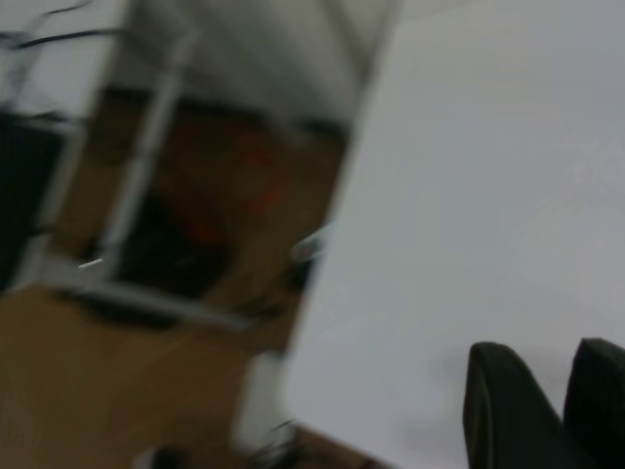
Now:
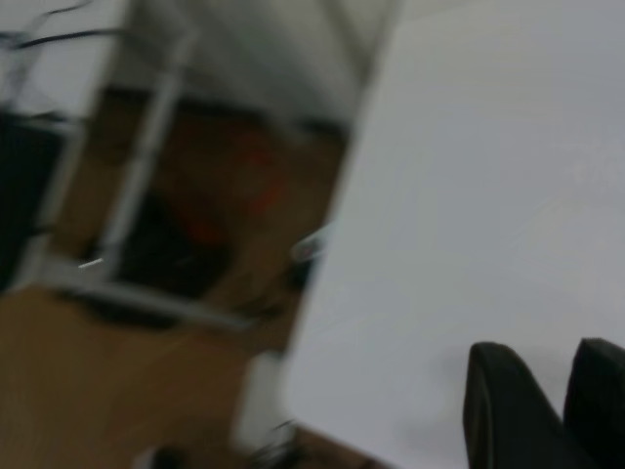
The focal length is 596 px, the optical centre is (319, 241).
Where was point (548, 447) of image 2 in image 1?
on the gripper
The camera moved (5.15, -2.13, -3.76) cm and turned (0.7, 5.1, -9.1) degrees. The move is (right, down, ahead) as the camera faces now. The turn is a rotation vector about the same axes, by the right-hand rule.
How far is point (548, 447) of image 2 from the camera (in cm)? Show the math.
In image 1: it moves with the camera, so can't triangulate
Estimated depth ≈ 8.6 cm
